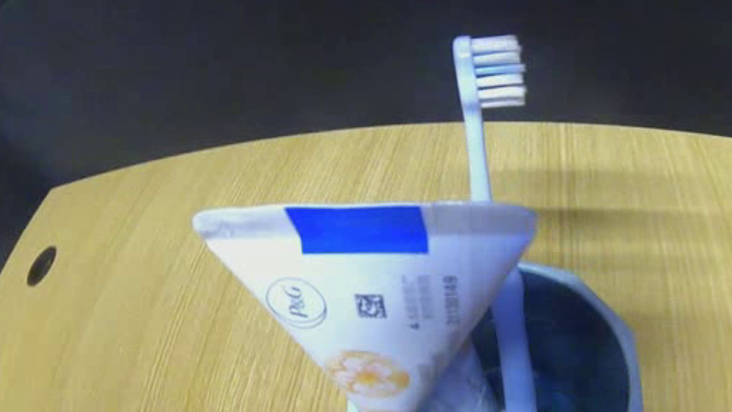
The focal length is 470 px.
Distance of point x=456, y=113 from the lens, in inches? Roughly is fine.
Approximately 13 inches

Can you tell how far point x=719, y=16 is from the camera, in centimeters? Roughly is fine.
Approximately 19 centimeters

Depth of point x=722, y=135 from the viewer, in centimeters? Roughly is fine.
Approximately 26 centimeters

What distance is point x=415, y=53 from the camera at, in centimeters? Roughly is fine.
Approximately 29 centimeters

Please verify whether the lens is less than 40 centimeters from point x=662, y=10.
Yes

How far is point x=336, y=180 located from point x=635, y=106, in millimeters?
Approximately 215 millimeters

